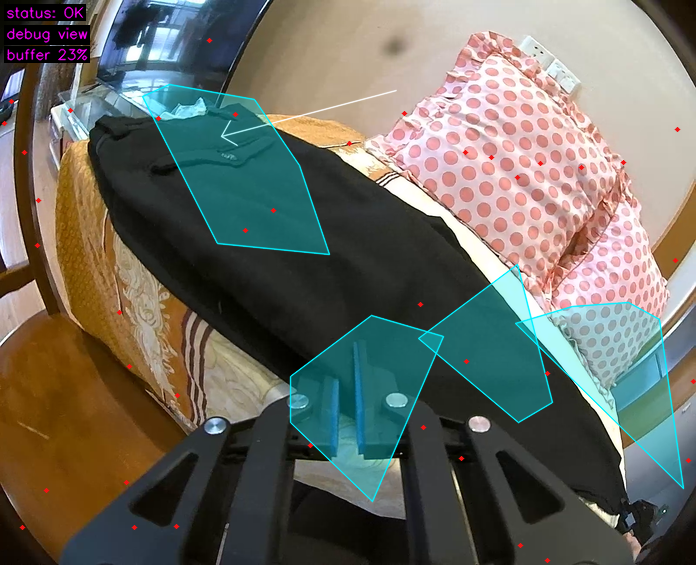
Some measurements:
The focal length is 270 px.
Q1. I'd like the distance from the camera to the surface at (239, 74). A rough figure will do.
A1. 60 cm

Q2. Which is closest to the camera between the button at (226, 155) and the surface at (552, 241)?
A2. the button at (226, 155)

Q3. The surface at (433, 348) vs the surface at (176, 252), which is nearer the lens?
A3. the surface at (176, 252)

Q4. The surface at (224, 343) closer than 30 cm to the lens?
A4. yep

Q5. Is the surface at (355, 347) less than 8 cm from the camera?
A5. nope

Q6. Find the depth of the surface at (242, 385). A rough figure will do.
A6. 11 cm

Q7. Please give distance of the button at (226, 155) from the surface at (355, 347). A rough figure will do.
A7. 16 cm

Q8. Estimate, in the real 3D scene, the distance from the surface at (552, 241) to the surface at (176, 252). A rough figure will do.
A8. 62 cm

